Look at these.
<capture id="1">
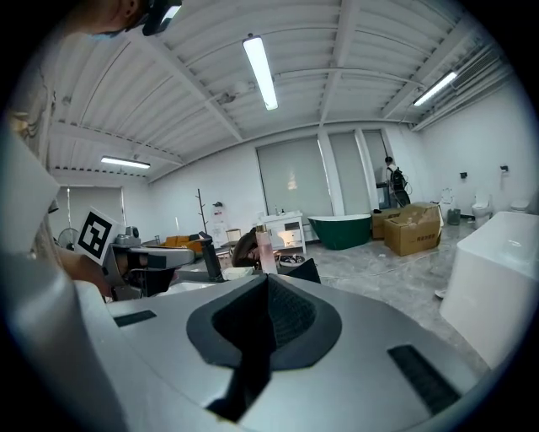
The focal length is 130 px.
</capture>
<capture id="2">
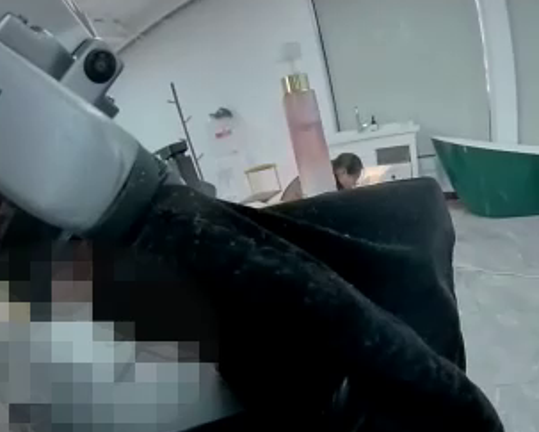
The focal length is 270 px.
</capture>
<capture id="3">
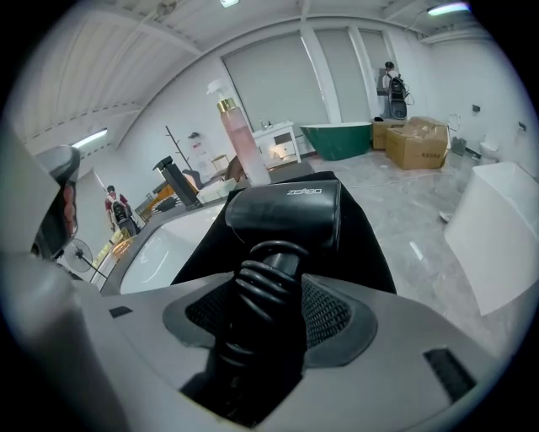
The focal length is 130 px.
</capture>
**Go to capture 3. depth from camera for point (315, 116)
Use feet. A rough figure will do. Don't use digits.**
seven feet

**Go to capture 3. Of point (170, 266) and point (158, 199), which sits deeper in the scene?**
point (158, 199)

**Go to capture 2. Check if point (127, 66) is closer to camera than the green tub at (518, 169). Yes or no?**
no

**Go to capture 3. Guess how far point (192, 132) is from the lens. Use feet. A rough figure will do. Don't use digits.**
eight feet

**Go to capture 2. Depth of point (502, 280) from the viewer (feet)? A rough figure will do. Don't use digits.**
four feet

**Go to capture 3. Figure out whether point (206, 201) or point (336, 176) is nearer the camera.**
point (206, 201)

